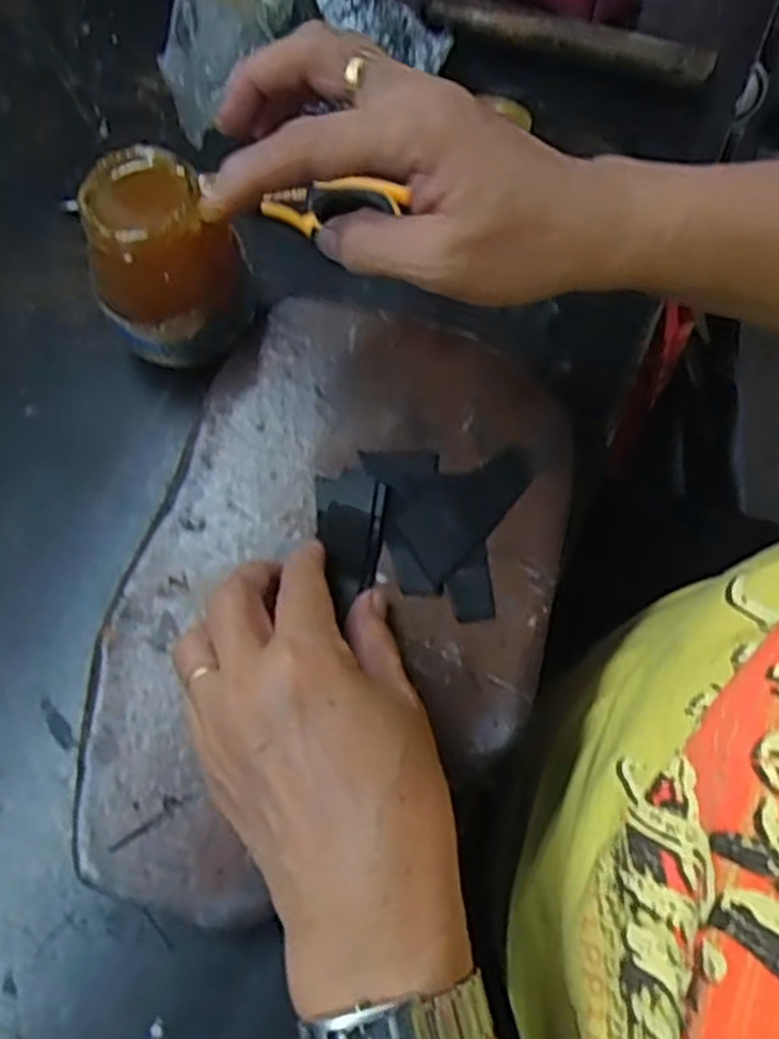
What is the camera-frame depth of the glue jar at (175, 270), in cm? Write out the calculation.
Opposite edges: (122, 148), (204, 365)
True size across the line of sight ~ 10.5 cm
Apparent size = sqrt((204 - 122)**2 + (365 - 148)**2) = 232 px
Focal length ~ 810 px
Depth = focal length * true size / apparent size = 810 * 10.5 / 232 = 36.7 cm
